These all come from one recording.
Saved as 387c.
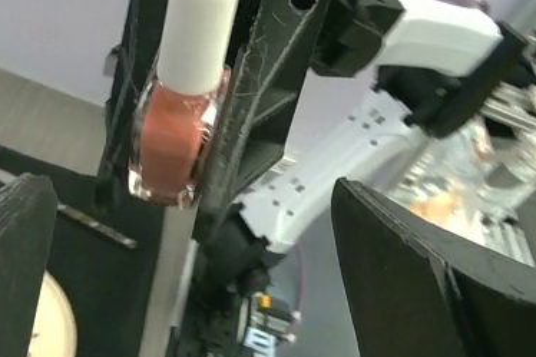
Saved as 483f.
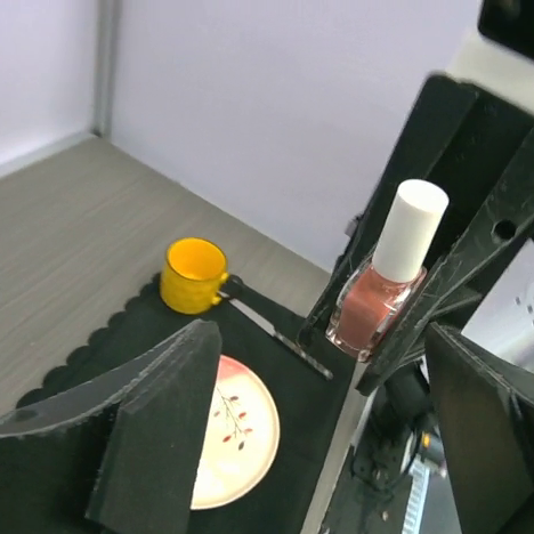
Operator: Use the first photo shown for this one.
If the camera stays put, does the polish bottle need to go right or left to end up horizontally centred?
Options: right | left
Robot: right
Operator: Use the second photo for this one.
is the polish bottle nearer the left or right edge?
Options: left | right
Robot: right
